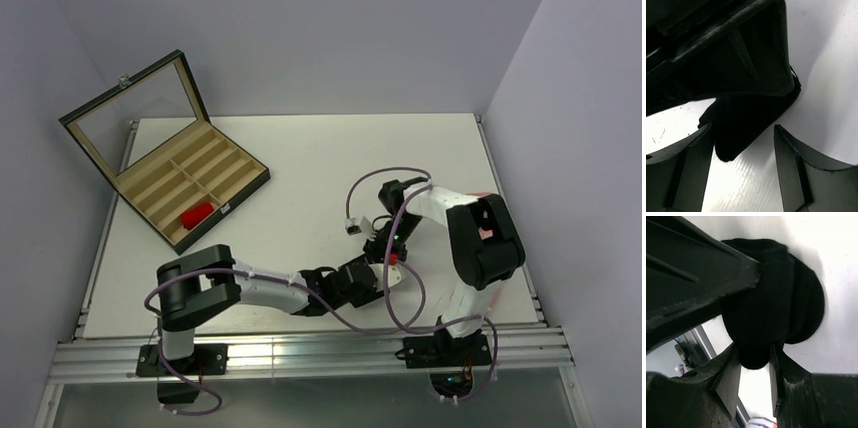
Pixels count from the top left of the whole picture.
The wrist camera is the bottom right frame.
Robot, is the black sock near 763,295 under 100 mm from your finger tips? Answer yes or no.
yes
